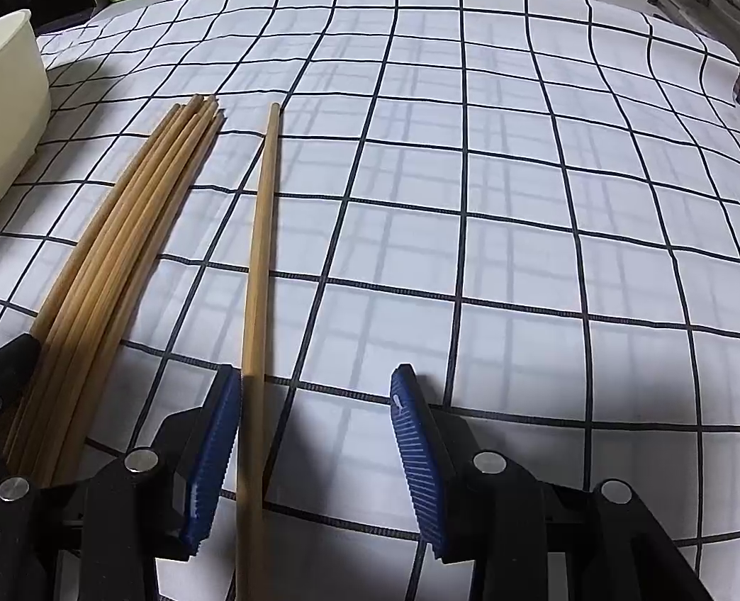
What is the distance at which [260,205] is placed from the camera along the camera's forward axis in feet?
0.562

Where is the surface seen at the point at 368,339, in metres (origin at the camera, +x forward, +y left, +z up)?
(0.141, 0.000, -0.013)

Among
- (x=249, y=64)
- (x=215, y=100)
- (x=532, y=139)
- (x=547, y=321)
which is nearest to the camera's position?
(x=547, y=321)

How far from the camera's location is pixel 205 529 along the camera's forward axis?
2.77 inches

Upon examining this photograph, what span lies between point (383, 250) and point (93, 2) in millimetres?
537

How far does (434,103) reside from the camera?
208 mm

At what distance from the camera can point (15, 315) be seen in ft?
0.479

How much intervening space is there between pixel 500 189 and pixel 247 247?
0.107 m

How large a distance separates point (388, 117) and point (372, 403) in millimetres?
142

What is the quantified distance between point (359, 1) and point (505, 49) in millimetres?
116

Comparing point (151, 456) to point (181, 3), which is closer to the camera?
point (151, 456)

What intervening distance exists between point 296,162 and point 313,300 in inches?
2.90

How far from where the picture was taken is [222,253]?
6.38 inches

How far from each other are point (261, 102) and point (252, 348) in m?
0.147

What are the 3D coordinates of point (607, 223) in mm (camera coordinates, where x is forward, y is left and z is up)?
(163, -101, 31)

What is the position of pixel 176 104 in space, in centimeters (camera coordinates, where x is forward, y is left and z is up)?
(21.4, 10.9, 11.3)

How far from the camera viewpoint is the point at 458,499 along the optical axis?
0.246 ft

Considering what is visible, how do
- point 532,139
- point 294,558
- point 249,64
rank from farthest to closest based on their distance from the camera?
point 249,64 → point 532,139 → point 294,558

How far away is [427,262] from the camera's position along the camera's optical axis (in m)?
0.157

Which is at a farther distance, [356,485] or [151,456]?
[356,485]

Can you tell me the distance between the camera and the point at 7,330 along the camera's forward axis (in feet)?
0.464

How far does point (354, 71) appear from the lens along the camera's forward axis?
0.747 ft

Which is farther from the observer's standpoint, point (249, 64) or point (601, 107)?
point (249, 64)
